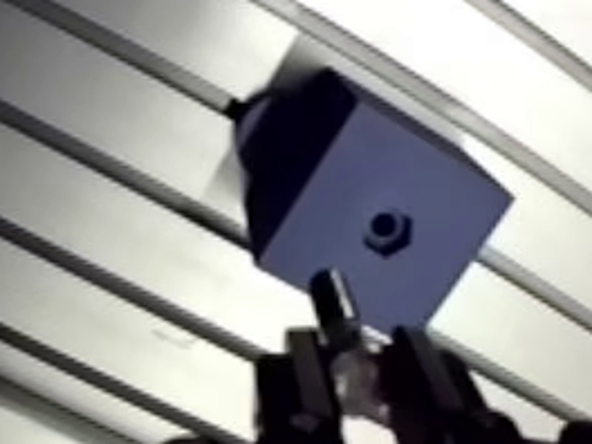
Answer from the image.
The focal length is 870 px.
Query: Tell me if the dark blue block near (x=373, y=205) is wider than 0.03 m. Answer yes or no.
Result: Yes
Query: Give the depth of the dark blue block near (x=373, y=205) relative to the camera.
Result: 0.316 m
